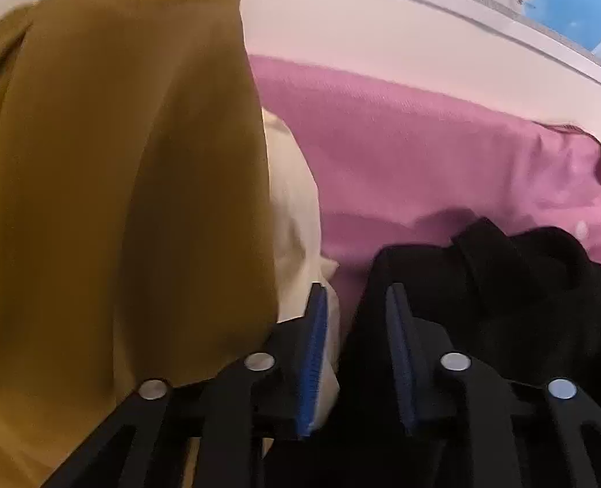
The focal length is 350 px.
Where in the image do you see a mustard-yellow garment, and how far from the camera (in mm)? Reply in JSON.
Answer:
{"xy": [85, 192], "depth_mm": 91}

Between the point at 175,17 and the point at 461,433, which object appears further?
the point at 175,17

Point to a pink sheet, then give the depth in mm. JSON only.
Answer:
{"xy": [413, 157], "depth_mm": 275}

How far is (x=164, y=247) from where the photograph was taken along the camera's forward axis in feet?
0.34

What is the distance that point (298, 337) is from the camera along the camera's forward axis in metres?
0.09

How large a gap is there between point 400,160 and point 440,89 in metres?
0.07

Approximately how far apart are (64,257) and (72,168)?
0.03 m

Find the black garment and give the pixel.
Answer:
[517, 306]

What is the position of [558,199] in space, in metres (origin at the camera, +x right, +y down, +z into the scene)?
(0.282, -0.044, 0.318)

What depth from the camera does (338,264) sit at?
0.24 m

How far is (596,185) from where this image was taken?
0.29 m

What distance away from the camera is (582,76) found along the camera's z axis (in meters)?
0.19

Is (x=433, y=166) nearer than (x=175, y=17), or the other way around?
(x=175, y=17)

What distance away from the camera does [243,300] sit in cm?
11.3

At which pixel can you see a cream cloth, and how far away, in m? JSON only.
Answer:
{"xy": [297, 203], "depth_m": 0.184}

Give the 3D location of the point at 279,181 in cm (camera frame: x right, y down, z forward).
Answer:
(-1.1, -3.2, 18.2)

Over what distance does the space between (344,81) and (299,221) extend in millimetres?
116

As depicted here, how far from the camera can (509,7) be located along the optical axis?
6.09 inches

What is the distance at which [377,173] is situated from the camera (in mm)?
290

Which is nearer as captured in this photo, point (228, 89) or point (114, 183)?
point (114, 183)

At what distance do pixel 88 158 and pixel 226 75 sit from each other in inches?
3.04
